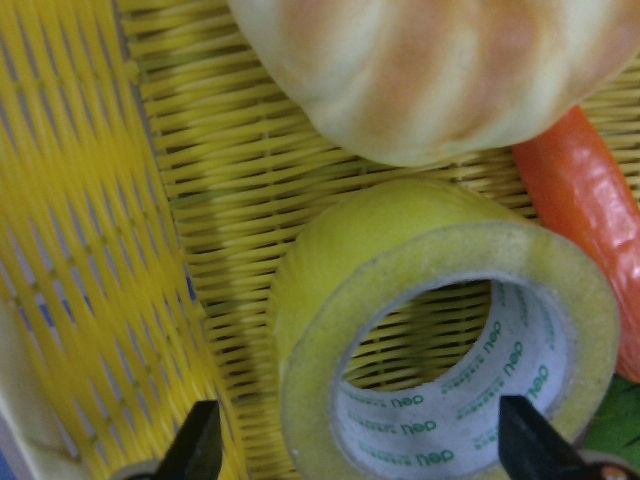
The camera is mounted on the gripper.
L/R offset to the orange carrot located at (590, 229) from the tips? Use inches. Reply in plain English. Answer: Measured left/right from the fingertips, the orange carrot located at (590, 229) sits 3.1 inches to the right.
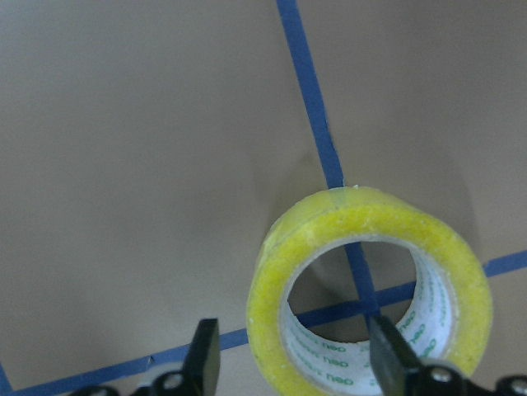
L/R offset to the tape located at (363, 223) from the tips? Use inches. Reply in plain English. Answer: Measured left/right from the fingertips, the tape located at (363, 223) sits 1.2 inches to the right.
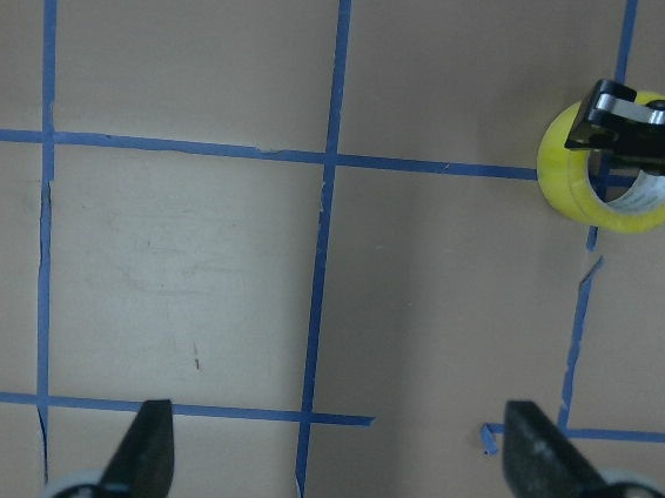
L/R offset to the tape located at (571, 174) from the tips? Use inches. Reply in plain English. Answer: Measured left/right from the fingertips, the tape located at (571, 174) sits 8.0 inches to the right.
